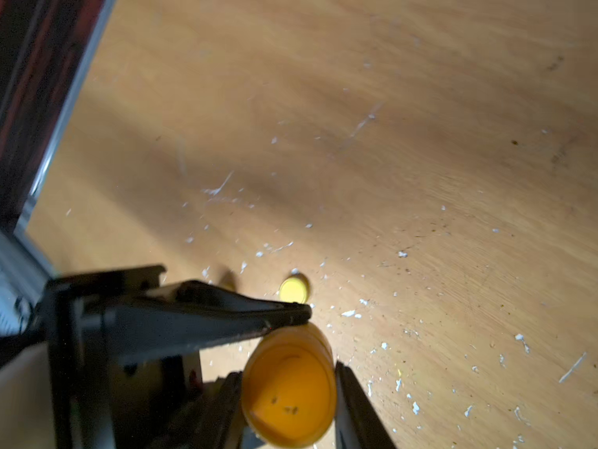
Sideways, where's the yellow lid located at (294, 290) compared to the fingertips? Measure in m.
0.015 right

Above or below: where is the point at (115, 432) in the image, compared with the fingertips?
below

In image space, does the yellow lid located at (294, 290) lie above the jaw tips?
yes

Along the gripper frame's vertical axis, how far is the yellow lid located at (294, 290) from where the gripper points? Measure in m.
0.101 down

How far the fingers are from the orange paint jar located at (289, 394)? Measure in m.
0.012

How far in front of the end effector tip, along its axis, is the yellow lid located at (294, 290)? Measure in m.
0.181

